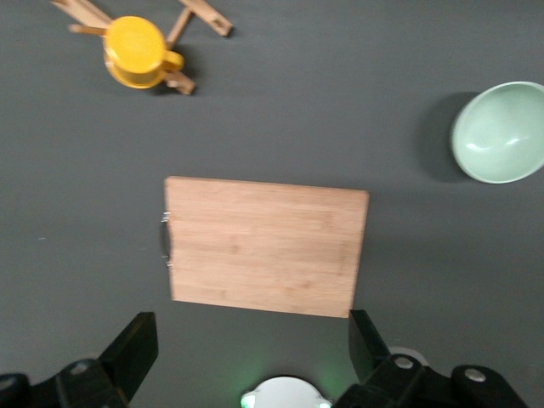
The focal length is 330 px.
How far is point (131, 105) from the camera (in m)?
0.53
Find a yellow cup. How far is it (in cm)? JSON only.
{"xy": [138, 59], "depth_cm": 40.4}
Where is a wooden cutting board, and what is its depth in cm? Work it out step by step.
Pixel: (256, 246)
Edge pixels: (170, 239), (358, 254)
Apparent span = √((358 − 170)² + (254 − 239)²) = 189 px
Real span ≈ 32.8 cm
Distance from the camera = focal length × real span ÷ apparent span = 330 × 32.8 ÷ 189 = 57.3 cm
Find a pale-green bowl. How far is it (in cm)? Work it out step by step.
Pixel: (497, 132)
Edge pixels: (497, 86), (497, 183)
Apparent span = 183 − 86 = 97 px
Real span ≈ 13.3 cm
Distance from the camera = focal length × real span ÷ apparent span = 330 × 13.3 ÷ 97 = 45.2 cm
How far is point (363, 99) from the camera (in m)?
0.49
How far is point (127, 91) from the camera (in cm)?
51.8
